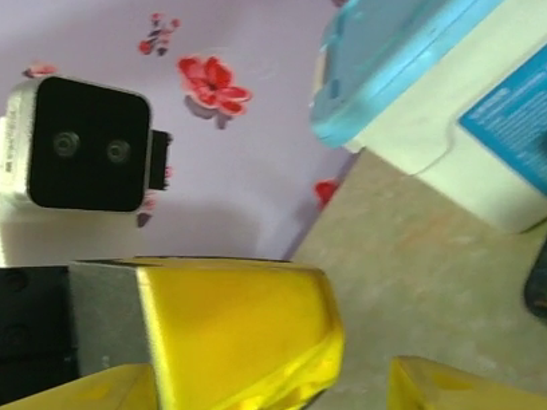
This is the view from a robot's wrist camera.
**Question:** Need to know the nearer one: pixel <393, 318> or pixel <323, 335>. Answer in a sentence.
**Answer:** Pixel <323, 335> is nearer.

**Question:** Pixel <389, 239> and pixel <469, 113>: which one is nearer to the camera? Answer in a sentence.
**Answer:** Pixel <469, 113> is nearer.

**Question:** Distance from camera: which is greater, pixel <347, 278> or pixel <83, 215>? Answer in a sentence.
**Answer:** Pixel <347, 278> is further.

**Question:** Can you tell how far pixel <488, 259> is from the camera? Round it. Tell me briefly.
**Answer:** Roughly 0.42 metres from the viewpoint.

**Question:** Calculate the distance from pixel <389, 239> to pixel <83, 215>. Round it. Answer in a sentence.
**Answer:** My estimate is 0.42 metres.

